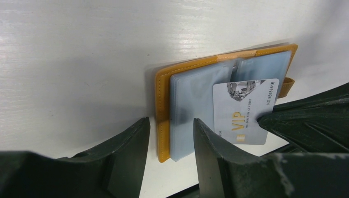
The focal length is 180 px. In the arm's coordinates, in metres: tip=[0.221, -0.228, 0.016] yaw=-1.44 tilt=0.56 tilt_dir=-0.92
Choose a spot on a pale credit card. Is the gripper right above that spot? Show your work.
Pale credit card: pixel (243, 111)
Where the gripper would land: (171, 120)
Error right in the picture ≈ 0.071 m
Error up in the picture ≈ -0.008 m (measured parallel to the ground, though from here the point appears above the landing spot)
Picture right, in the arm's axes = (cos(yaw), sin(yaw)) = (cos(-1.44), sin(-1.44)) = (0.130, -0.991)
Picture up, in the arm's axes = (-sin(yaw), cos(yaw)) = (0.991, 0.130)
Move = error right * picture right + error up * picture up = 0.071 * (0.130, -0.991) + (-0.008) * (0.991, 0.130) = (0.001, -0.071) m
New position = tip + move = (0.221, -0.228) + (0.001, -0.071) = (0.222, -0.299) m
Length of the move = sqrt(0.001^2 + (-0.071)^2) = 0.071 m
Lined up (within 0.02 m)? 0.071 >= 0.02, so no
